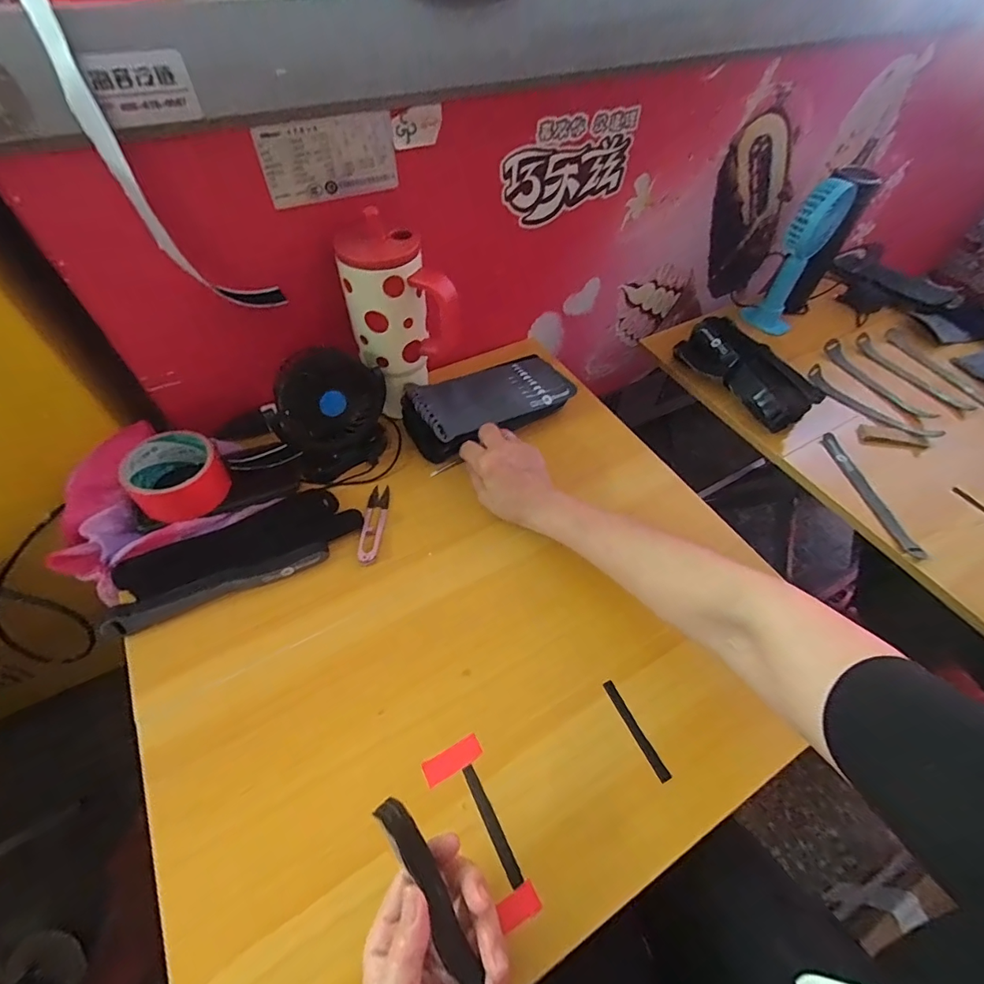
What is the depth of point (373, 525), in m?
0.505
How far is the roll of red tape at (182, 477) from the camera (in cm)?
48.8
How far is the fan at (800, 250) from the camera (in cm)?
72.9
